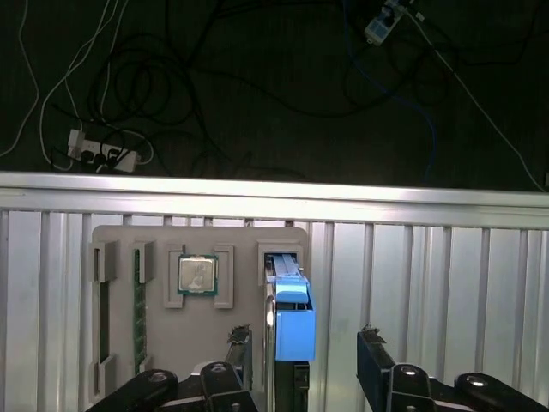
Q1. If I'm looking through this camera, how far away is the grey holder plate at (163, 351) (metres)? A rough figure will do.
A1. about 0.32 m

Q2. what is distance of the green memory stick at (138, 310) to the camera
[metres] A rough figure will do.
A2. about 0.30 m

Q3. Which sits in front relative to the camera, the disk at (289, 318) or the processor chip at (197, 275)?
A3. the disk

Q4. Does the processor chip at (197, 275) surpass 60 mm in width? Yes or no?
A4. no

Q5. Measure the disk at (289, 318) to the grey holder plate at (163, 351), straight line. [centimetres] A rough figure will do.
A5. about 20 cm

